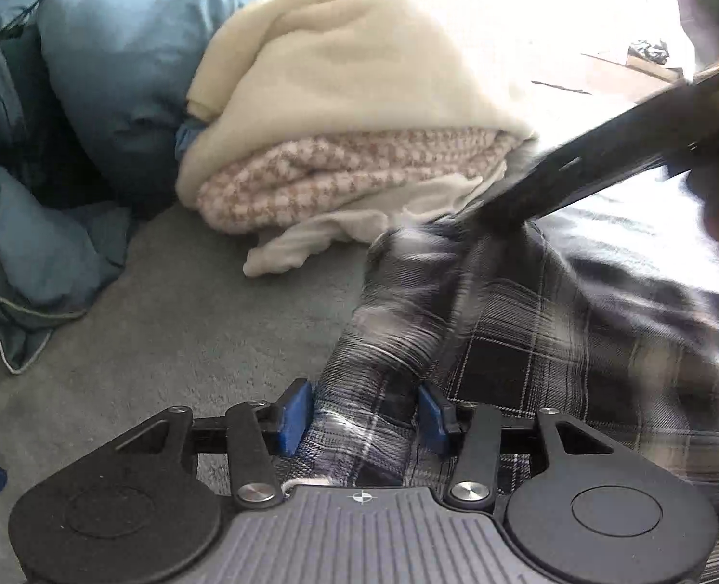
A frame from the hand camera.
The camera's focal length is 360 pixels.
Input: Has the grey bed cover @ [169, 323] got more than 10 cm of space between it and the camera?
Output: yes
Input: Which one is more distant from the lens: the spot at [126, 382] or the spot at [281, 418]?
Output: The farther one is the spot at [126, 382].
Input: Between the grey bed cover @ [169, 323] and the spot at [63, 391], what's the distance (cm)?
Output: Best guess: 9.5 cm.
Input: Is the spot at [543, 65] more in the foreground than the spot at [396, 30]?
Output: no
